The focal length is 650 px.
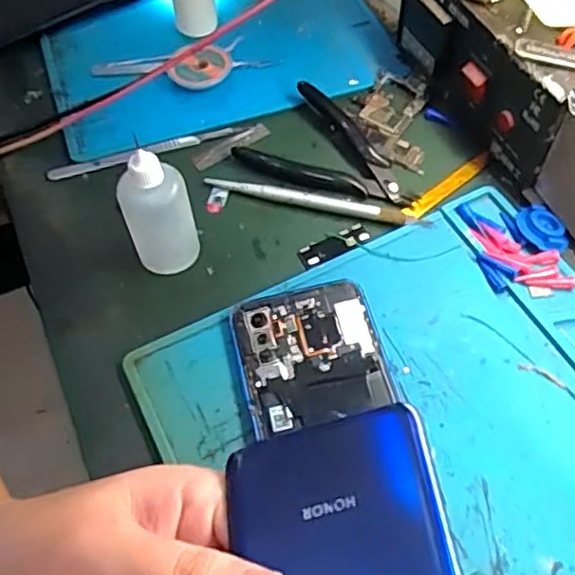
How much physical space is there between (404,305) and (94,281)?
0.178m

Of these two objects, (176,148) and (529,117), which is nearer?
(529,117)

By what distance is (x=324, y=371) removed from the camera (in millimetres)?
342

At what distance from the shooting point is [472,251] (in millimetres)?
386

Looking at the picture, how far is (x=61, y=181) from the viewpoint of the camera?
433mm

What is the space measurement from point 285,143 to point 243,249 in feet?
0.290

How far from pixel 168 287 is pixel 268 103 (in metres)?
0.162

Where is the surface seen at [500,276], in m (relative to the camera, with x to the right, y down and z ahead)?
(0.124, -0.007, 0.370)

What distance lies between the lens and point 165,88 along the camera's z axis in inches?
18.47

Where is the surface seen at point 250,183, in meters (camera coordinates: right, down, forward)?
(-0.023, -0.067, 0.421)

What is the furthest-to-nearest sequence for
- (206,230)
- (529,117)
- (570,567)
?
(206,230), (529,117), (570,567)

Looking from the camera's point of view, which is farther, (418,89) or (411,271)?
(418,89)

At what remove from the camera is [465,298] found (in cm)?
36.8

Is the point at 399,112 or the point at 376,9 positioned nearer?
the point at 399,112

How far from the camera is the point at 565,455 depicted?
318mm

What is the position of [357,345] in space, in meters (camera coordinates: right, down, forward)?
(0.037, 0.031, 0.347)

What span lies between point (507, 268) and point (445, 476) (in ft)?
0.418

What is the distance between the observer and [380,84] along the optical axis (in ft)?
1.525

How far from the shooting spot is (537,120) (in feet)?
1.184

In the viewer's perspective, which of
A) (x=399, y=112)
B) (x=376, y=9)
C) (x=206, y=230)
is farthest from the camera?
(x=376, y=9)

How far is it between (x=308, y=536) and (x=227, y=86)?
0.339 m

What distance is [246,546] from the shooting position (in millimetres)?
222

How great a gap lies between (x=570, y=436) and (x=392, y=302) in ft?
0.383
